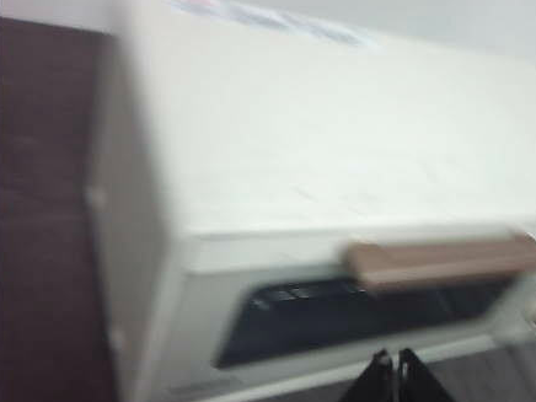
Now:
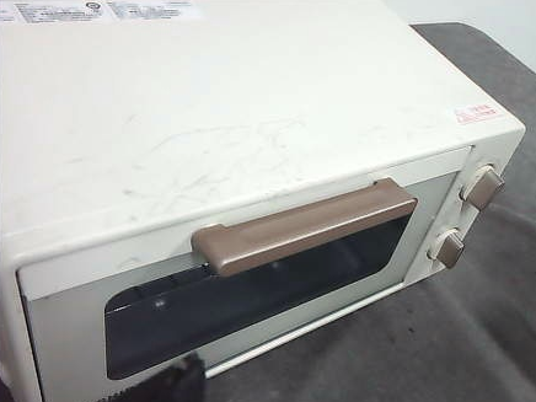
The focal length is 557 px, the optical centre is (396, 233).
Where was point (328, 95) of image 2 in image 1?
[482, 141]
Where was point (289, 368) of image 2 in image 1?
hidden
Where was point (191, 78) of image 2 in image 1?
[362, 98]
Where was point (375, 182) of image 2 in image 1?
[515, 236]
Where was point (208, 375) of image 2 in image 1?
[295, 385]
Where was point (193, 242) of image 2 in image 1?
[344, 254]
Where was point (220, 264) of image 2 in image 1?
[367, 280]
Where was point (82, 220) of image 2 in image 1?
[259, 209]
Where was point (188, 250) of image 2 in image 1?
[337, 260]
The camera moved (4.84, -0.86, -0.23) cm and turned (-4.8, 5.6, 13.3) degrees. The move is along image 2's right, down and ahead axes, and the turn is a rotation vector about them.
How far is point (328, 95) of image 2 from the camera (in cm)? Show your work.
Match in image 1: (482, 141)
Lens distortion: small
Corrected for the turn = (482, 141) rotated by (4.8, -5.6, -13.3) degrees = (399, 82)
Parallax in x = 399 − 328 = 71 px
Pixels from centre = 399 − 396 = 3 px
Depth = (focal length × move right − pixels from centre × move ahead) / parallax = (557 × 4.84 − 3 × (-0.23)) / 71 = (2695.88 − (-0.69)) / 71 = 2696.57 / 71 = 38.0 cm
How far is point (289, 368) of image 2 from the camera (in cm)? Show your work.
Match in image 1: hidden, so can't triangulate
Depth ≈ 45.8 cm
